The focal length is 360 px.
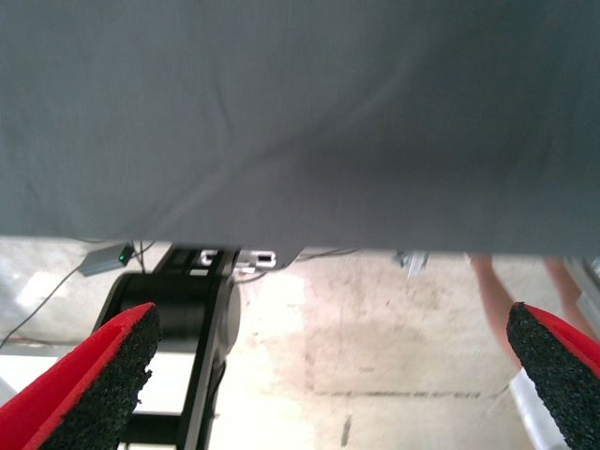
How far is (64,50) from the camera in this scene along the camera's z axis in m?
0.157

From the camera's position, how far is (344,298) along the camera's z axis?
178.9cm

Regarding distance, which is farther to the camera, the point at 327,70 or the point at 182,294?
the point at 182,294

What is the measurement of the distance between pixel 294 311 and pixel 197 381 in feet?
4.784

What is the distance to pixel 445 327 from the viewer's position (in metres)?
1.926

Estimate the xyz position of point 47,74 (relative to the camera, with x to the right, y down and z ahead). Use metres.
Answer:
(-0.117, -0.072, 0.164)

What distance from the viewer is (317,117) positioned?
174 millimetres

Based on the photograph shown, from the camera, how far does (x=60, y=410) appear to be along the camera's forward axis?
0.200 ft

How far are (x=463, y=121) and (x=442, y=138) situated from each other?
0.012 m

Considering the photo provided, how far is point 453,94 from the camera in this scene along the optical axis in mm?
164

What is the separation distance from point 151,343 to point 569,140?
7.99 inches

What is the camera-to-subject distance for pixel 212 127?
17.9 centimetres

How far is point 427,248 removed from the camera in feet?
0.748

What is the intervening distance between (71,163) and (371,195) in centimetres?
16.5

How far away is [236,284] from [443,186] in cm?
43.9

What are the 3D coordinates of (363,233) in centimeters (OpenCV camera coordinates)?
(3.7, 0.1, 22.1)

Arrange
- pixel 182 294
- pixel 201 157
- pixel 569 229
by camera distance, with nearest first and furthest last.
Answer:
pixel 201 157
pixel 569 229
pixel 182 294

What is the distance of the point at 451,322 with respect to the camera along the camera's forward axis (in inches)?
74.39

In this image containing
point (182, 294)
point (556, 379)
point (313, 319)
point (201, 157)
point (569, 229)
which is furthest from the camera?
point (313, 319)

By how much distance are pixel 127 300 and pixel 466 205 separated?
47.7 cm

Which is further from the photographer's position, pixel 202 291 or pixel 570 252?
pixel 202 291

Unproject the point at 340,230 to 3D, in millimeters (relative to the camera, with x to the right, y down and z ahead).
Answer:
(23, -1, 220)

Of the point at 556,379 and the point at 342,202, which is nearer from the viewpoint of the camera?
the point at 556,379
